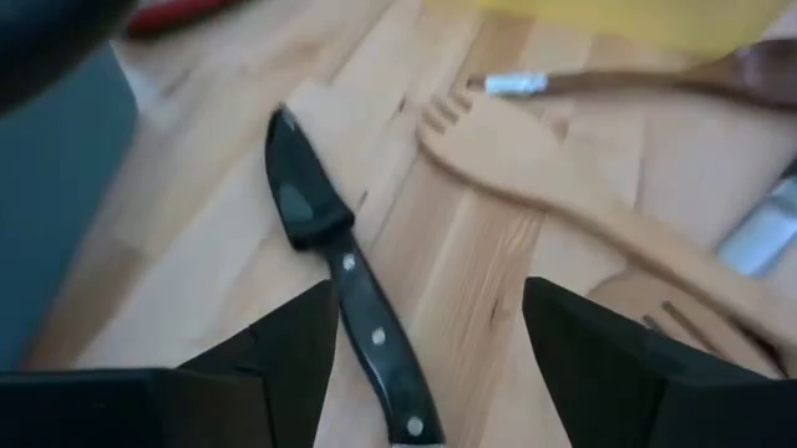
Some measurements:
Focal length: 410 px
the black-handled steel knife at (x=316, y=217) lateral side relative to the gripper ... Left.
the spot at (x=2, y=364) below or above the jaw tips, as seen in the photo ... Below.
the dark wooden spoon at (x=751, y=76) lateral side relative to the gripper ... Right.
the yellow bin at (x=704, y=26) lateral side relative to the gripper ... Right.
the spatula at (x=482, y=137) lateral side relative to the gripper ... Right.
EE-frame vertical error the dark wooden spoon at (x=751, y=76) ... Up by 0.06 m.
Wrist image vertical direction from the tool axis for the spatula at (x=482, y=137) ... Up.
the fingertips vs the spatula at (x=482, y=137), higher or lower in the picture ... Lower.
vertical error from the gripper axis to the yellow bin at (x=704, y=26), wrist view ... Up by 0.09 m.
